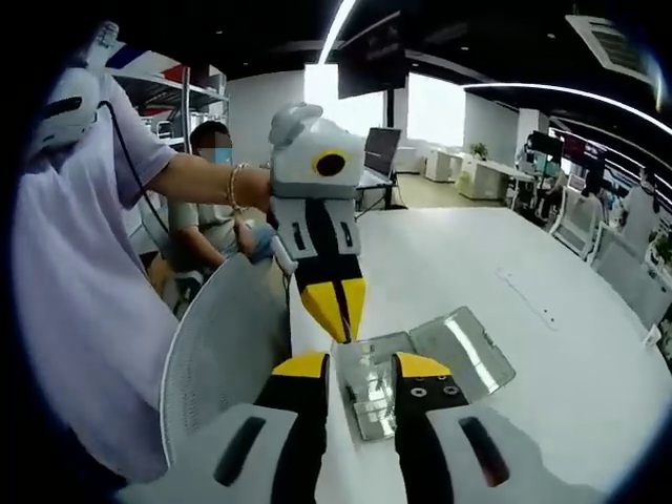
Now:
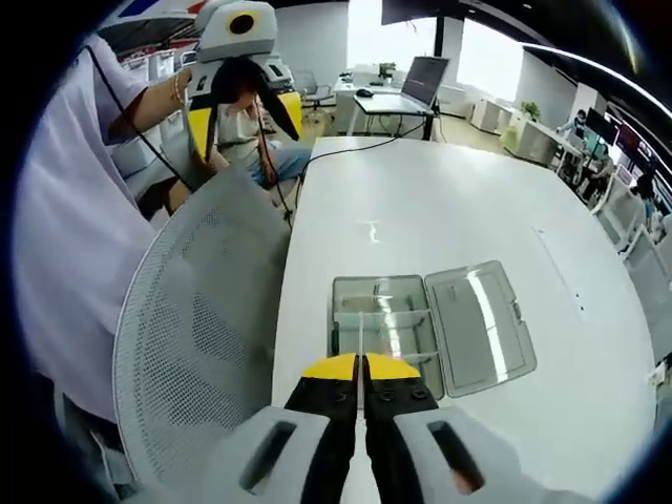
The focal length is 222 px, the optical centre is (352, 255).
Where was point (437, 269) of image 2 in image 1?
[419, 323]
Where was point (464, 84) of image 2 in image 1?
[414, 139]
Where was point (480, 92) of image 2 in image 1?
[429, 145]
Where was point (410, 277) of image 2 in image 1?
[398, 334]
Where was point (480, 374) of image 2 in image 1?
[472, 391]
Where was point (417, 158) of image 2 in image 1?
[384, 228]
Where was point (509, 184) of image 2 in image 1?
[468, 234]
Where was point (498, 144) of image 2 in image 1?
[453, 191]
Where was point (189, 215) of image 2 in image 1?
[208, 301]
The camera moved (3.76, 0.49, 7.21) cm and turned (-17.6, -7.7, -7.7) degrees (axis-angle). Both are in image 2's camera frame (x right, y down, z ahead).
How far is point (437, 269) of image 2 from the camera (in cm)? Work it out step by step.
Same point in image 1: (419, 323)
Lens distortion: small
Without the rotation = (419, 323) rotated by (17.6, 7.7, 7.7) degrees = (443, 265)
Shift in x = 443 - 437 = 6 px, too small to triangulate
Estimated depth ≈ 34.9 cm
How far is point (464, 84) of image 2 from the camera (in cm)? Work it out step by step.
Same point in image 1: (414, 139)
Lens distortion: too large to triangulate
Estimated depth ≈ 311.4 cm
